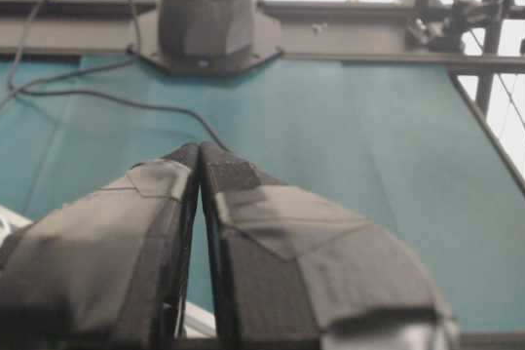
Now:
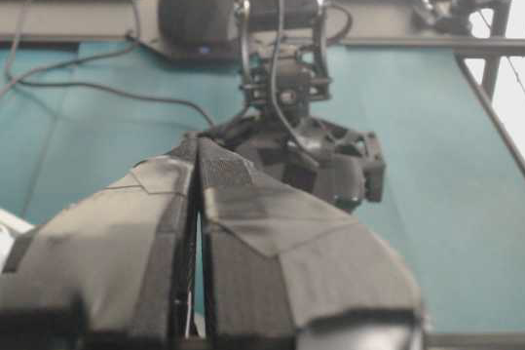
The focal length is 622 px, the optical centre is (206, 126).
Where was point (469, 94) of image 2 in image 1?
[463, 109]
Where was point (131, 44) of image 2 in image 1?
[132, 57]
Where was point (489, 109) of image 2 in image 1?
[483, 124]
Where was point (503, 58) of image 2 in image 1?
[495, 75]
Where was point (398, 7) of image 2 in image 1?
[392, 27]
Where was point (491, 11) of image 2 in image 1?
[483, 30]
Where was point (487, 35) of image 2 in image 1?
[479, 53]
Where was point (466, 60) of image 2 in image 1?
[459, 77]
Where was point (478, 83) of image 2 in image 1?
[472, 99]
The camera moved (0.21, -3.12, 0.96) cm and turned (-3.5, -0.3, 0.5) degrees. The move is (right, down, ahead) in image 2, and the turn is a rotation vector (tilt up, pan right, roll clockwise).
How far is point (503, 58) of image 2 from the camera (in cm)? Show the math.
Match in image 1: (495, 75)
Lens distortion: small
With the camera's turn undone = (495, 75) rotated by (3.5, 0.3, -0.5) degrees = (500, 34)
Shift in y = 34 - 58 = -24 px
Pixels from centre = 34 - 126 = -92 px
Depth = (focal length * move down - pixels from centre * move ahead) / shift = (622 * (-3.12) - (-92) * 0.96) / (-24) = (-1940.64 - (-88.32)) / (-24) = -1852.32 / (-24) = 77.2 cm
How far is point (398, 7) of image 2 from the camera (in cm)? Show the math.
Match in image 1: (392, 27)
Lens distortion: small
With the camera's turn undone = (392, 27) rotated by (3.5, 0.3, -0.5) degrees = (397, -14)
Shift in y = -14 - 7 = -21 px
Pixels from centre = -14 - 126 = -140 px
Depth = (focal length * move down - pixels from centre * move ahead) / shift = (622 * (-3.12) - (-140) * 0.96) / (-21) = (-1940.64 - (-134.4)) / (-21) = -1806.24 / (-21) = 86.0 cm
